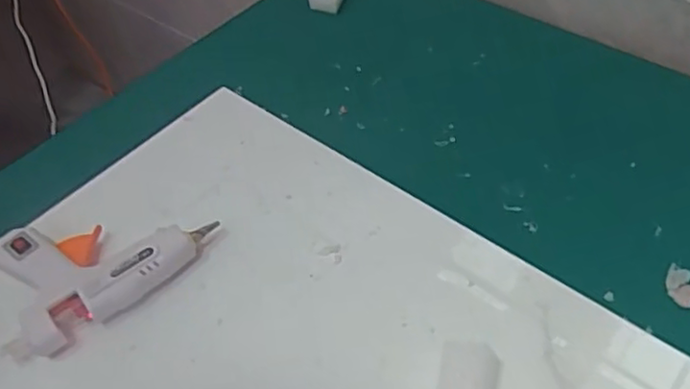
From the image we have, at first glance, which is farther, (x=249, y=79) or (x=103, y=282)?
(x=249, y=79)

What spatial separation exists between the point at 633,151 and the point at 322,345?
0.304m

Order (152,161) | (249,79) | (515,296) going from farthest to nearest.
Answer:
(249,79)
(152,161)
(515,296)

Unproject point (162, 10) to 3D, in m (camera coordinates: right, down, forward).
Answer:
(-0.363, -0.370, 1.303)

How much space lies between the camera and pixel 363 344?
0.430 meters

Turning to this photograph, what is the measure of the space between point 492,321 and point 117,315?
10.16 inches

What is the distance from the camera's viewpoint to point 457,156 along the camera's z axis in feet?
1.780

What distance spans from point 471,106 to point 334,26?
0.659 ft

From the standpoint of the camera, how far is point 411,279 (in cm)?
45.9

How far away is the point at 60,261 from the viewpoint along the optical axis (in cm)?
48.7

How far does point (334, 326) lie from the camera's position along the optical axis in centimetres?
44.2

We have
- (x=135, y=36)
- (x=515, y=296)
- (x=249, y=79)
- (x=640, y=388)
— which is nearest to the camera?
(x=640, y=388)

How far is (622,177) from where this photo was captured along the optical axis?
510mm

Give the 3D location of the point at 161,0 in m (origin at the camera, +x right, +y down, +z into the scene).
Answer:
(-0.359, -0.383, 1.281)

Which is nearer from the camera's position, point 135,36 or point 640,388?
point 640,388

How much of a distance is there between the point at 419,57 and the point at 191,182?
0.822 feet

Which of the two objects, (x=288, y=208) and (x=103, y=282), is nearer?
(x=103, y=282)

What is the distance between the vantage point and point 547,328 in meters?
0.423

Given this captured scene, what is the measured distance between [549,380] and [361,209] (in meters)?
0.188

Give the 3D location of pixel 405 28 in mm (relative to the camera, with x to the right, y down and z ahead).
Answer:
(65, -177, 670)

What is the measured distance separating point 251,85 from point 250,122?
0.169 ft

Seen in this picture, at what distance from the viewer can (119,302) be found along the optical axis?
46.1 cm

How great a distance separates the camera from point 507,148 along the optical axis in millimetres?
535
